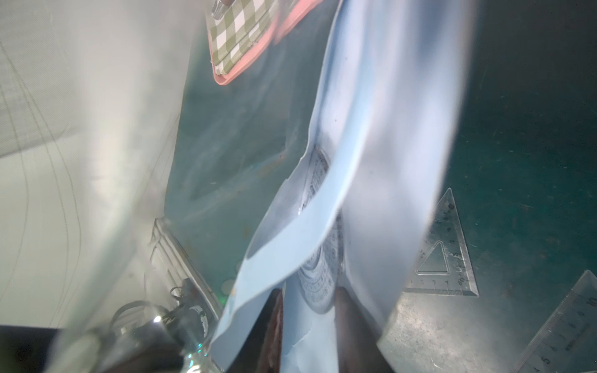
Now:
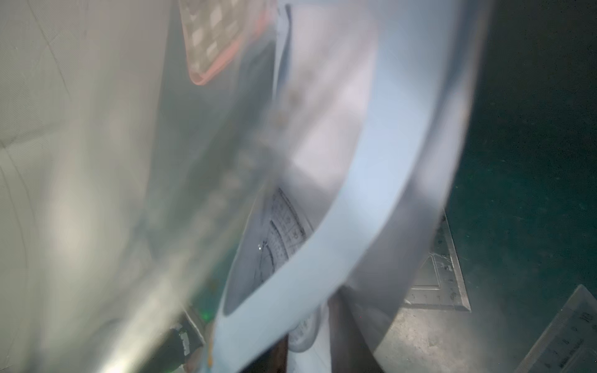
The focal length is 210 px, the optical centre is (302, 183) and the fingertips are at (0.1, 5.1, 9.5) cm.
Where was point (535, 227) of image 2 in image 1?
[543, 214]
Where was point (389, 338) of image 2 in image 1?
[399, 322]
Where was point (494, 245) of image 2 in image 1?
[502, 232]
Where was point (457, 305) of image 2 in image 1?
[465, 290]
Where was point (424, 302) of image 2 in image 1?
[433, 288]
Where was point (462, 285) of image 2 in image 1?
[470, 271]
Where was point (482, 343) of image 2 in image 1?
[489, 326]
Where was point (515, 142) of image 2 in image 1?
[523, 133]
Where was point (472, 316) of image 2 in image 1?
[479, 300]
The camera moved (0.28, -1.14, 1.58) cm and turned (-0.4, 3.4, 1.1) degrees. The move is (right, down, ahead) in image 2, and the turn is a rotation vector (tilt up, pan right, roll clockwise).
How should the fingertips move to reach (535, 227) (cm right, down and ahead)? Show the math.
Match in image 1: (543, 214)
Lens distortion: small, but non-square pixels can throw off triangulation
Estimated depth: about 14.4 cm
Right of the camera: about 16.1 cm
Down from the camera: about 2.8 cm
From the fingertips = (right, down, depth) - fingertips = (16.1, 2.8, 14.4) - (0.1, 5.1, 9.5) = (16.0, -2.3, 4.9) cm
Between the fingers? no
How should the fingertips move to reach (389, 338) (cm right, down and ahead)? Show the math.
Match in image 1: (399, 322)
Lens distortion: small
With the camera's turn undone = (399, 322) rotated by (0.4, -3.4, -1.1) degrees = (386, 315)
Disparity in y = 315 - 338 = -23 px
Pixels from centre = 315 - 183 = 132 px
Depth = (focal length * move down - pixels from centre * move ahead) / disparity = (210 * (-1.14) - 132 * 1.58) / (-23) = (-239.4 - 208.56) / (-23) = -447.96 / (-23) = 19.5 cm
Right of the camera: about 8.1 cm
Down from the camera: about 13.5 cm
From the fingertips = (right, down, depth) - fingertips = (8.1, 13.5, 19.5) - (0.1, 5.1, 9.5) = (8.0, 8.4, 10.0) cm
Between the fingers? no
